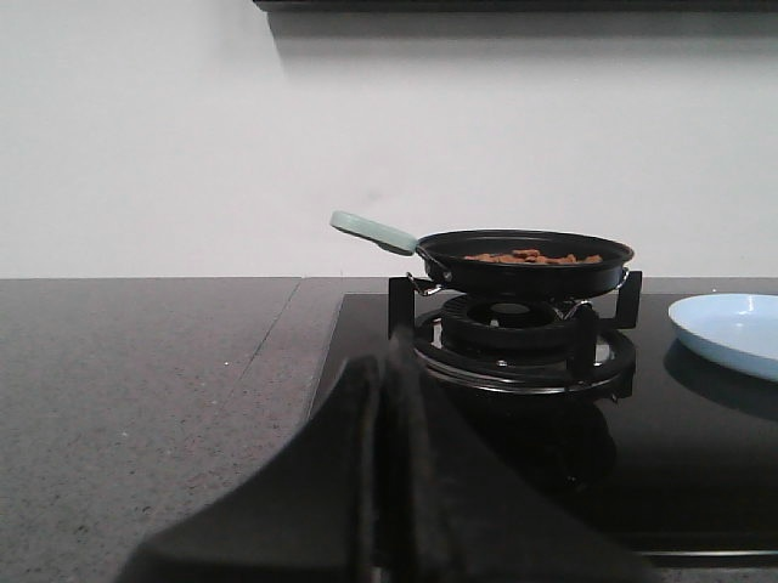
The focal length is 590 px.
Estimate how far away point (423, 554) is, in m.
0.063
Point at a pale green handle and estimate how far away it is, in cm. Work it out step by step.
Location: (373, 232)
Edge pixels: (331, 219), (416, 248)
Apparent size = √((416 − 331)² + (248 − 219)²) = 90 px
Actual size ≈ 6.3 cm
Depth = focal length × actual size ÷ apparent size = 590 × 6.3 ÷ 90 = 41.3 cm
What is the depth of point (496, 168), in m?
0.723
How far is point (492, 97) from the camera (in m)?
0.702
